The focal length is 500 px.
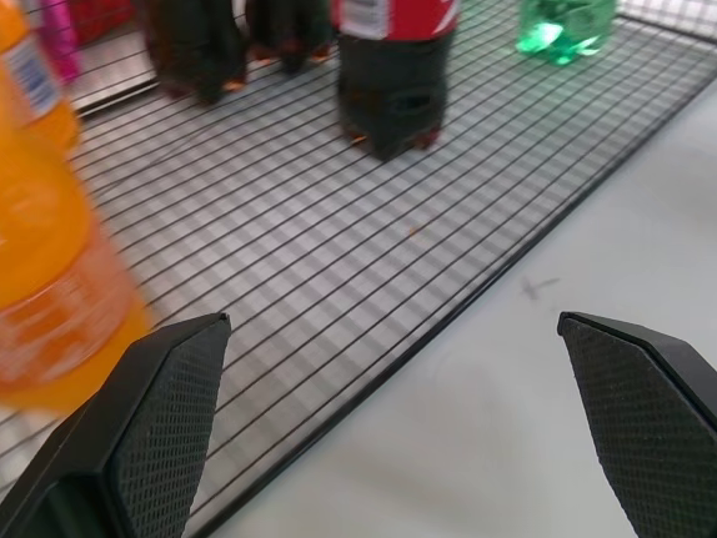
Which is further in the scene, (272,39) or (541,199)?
(272,39)

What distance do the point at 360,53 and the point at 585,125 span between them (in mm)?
145

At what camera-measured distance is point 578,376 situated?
0.098 m

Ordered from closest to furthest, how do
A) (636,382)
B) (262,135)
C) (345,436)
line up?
(636,382), (345,436), (262,135)

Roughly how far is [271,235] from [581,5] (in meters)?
0.247

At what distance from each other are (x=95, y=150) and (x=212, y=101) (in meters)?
0.076

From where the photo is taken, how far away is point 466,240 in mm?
232

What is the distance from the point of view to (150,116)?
311 mm

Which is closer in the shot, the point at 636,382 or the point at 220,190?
the point at 636,382

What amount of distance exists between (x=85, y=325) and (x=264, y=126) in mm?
182

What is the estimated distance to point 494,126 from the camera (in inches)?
11.59

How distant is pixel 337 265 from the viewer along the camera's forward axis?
0.733 feet

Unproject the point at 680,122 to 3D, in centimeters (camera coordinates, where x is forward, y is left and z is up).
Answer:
(29.3, -18.9, 8.6)

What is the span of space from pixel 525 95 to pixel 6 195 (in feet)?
0.955

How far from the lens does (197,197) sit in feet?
0.843

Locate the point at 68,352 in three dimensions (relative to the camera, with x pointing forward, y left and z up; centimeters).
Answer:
(15.4, 9.3, -2.7)

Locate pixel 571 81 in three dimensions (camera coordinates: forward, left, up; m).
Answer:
(0.329, -0.140, 0.124)

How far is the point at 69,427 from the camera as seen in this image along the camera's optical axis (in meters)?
0.063

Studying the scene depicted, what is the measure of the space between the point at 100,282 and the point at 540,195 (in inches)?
7.98

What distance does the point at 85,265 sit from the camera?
0.145m

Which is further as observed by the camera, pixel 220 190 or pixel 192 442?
pixel 220 190

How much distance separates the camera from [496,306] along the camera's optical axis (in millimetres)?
205

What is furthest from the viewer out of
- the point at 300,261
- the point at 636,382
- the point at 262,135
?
the point at 262,135
